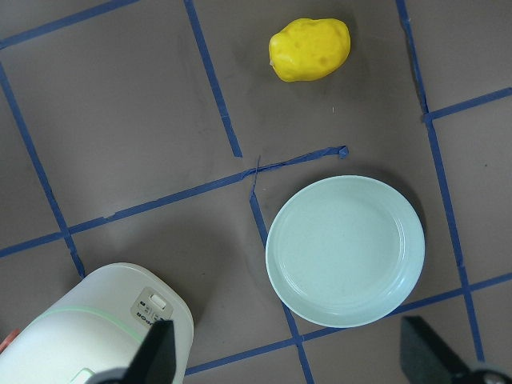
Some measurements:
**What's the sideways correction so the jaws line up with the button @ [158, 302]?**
left 0.121 metres

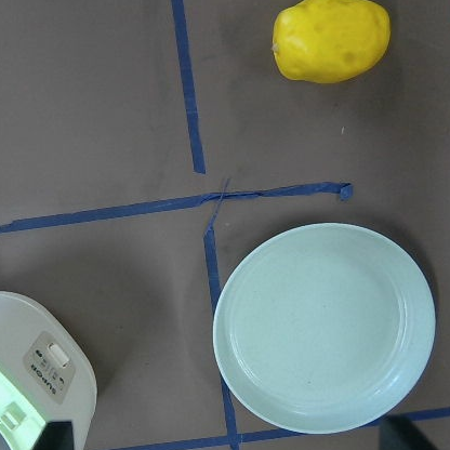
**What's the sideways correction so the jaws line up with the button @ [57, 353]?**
left 0.111 metres

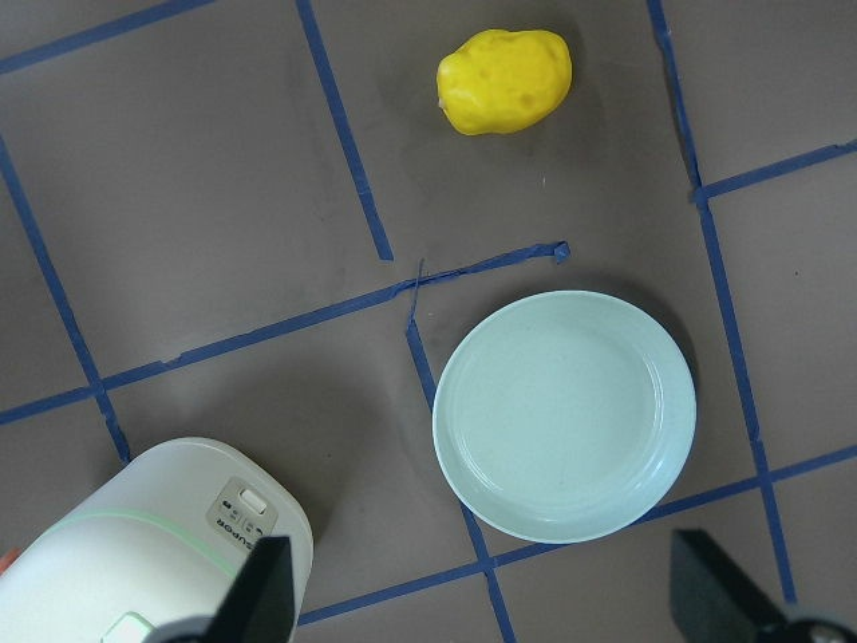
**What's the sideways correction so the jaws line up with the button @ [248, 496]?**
left 0.132 metres

